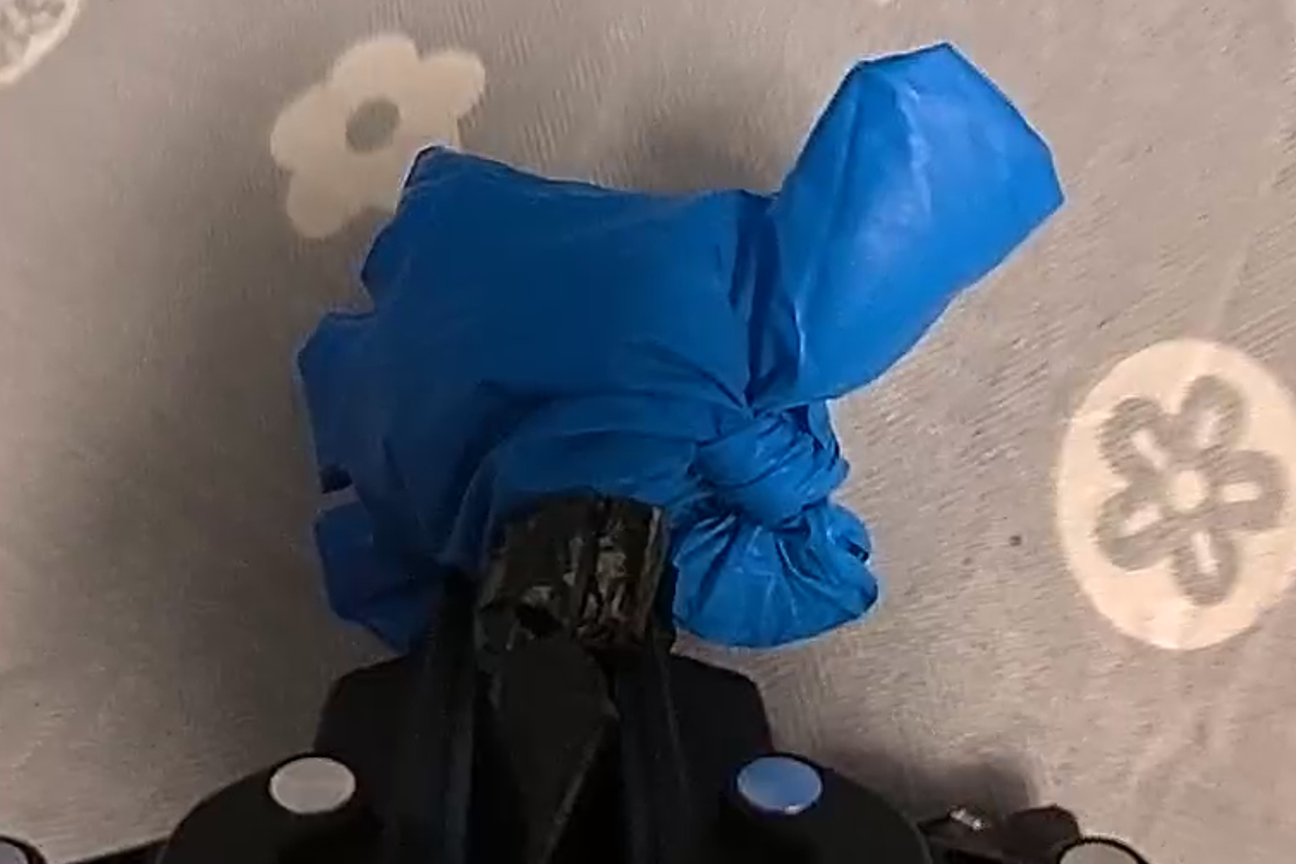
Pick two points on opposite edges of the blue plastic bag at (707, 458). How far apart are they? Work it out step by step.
True size: about 5.1 cm
Edge pixels: (653, 197), (746, 644)
Size in pixels = sqrt((746 - 653)^2 + (644 - 197)^2) = 457 px
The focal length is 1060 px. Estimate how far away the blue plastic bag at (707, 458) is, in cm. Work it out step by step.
Depth = focal length * true size / size in pixels = 1060 * 5.1 / 457 = 11.8 cm
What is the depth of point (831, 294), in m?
0.109
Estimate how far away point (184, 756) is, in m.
0.150
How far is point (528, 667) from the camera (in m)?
0.093
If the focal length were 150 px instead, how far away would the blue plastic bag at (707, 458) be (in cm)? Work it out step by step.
Depth = focal length * true size / size in pixels = 150 * 5.1 / 457 = 1.7 cm
